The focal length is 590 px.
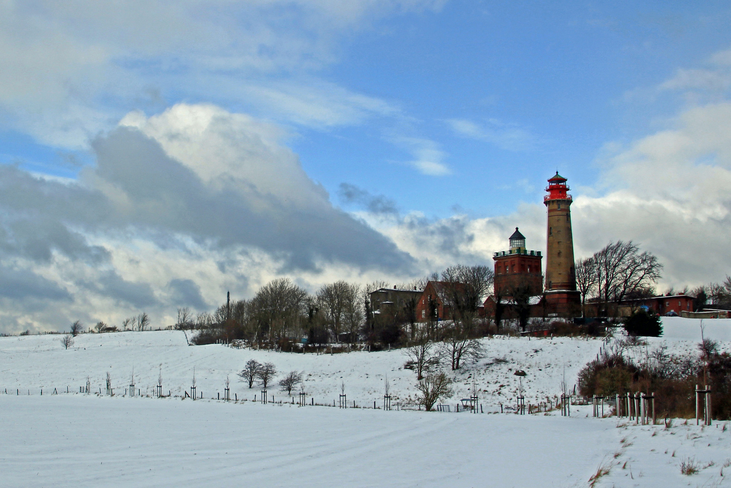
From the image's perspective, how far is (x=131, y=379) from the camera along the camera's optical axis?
67.1 meters

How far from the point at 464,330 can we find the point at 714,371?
24.2 m

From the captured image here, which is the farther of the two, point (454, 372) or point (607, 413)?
point (454, 372)

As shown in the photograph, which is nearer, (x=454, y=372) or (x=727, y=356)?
(x=727, y=356)

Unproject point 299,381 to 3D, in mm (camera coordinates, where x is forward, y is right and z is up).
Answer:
(57812, -6437, -13427)

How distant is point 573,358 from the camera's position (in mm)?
57000

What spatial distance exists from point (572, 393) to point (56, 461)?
40.5 meters

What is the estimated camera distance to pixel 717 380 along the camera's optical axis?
1452 inches

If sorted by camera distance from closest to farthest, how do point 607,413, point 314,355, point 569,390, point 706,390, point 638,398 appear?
point 706,390
point 638,398
point 607,413
point 569,390
point 314,355

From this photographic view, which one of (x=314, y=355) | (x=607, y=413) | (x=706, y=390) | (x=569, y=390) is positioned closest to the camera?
(x=706, y=390)

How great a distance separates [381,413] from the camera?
41.8 metres

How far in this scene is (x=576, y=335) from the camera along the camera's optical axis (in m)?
64.6

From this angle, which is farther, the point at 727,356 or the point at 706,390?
the point at 727,356

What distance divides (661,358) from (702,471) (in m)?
39.6

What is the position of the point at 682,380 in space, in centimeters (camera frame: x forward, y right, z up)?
(4159, 2239, -960)

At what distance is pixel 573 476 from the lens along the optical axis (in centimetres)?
1778

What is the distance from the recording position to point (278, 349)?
7800 cm

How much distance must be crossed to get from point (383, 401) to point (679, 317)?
4368cm

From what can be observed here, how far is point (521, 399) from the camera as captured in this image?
46.4m

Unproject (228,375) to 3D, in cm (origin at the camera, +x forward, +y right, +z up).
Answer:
(6562, -1529, -1459)

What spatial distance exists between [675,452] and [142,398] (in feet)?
158

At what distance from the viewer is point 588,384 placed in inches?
1854

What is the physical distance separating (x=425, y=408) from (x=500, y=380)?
11672 mm
